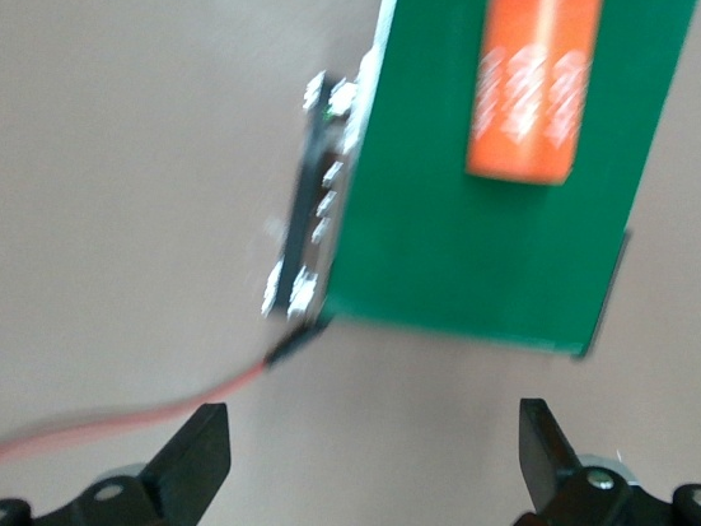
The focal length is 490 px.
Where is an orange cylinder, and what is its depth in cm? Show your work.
Pixel: (541, 10)
Opposite edges: (478, 67), (587, 82)
Span in the image = sqrt((587 - 478)^2 + (82 - 67)^2) = 110 px
Actual span ≈ 4.8 cm
Depth = focal length * actual span / span in the image = 490 * 4.8 / 110 = 21.4 cm
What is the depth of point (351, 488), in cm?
34.9
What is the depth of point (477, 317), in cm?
26.3
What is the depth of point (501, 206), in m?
0.251
